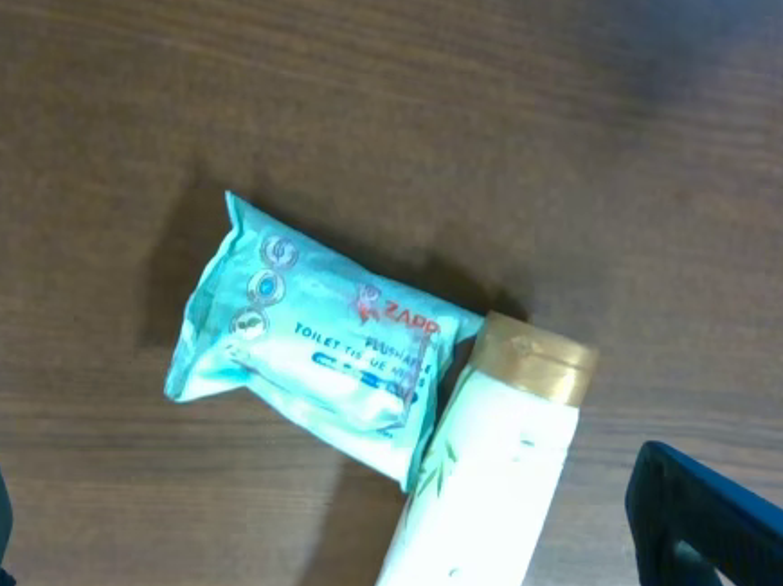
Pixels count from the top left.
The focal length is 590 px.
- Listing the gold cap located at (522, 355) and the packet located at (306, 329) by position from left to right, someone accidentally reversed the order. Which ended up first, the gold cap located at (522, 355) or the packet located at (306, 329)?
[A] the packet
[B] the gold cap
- B
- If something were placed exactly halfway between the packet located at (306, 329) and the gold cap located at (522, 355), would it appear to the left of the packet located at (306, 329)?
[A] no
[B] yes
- A
